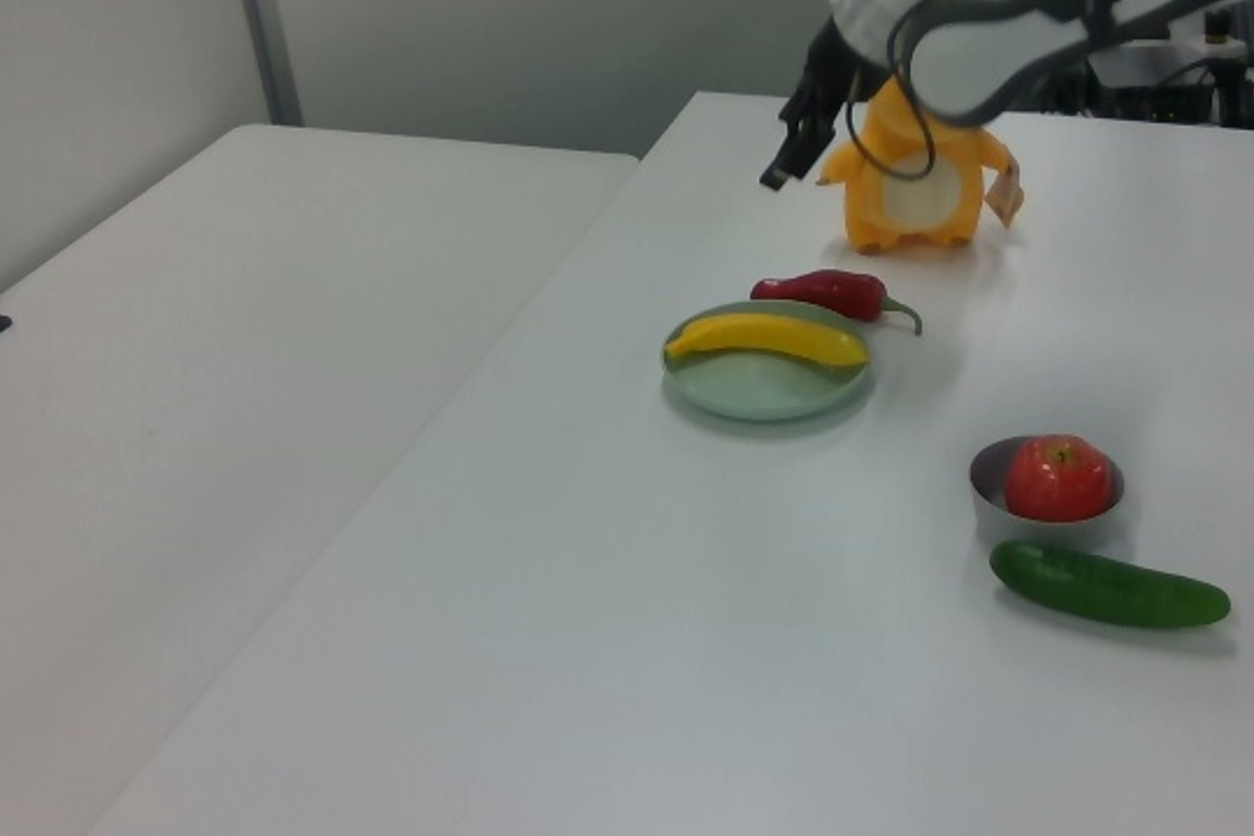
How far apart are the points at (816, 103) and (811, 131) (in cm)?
3.2
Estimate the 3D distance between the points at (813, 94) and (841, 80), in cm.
4.6
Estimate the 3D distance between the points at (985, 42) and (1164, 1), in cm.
12.5
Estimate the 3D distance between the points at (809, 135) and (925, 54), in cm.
19.6
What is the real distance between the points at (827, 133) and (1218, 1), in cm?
36.0
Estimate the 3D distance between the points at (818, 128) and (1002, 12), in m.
0.24
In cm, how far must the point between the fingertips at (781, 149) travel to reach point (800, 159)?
7.8
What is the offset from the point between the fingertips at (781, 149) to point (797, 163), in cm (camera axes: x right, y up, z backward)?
0.5, -3.1, 8.1
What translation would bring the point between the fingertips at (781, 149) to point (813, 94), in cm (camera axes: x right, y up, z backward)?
1.9, 3.0, 8.6
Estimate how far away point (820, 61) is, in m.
1.23
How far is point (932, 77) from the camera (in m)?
1.06
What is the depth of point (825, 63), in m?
1.23
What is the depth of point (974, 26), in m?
1.04
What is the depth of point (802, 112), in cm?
127.7
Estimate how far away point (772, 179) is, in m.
1.32
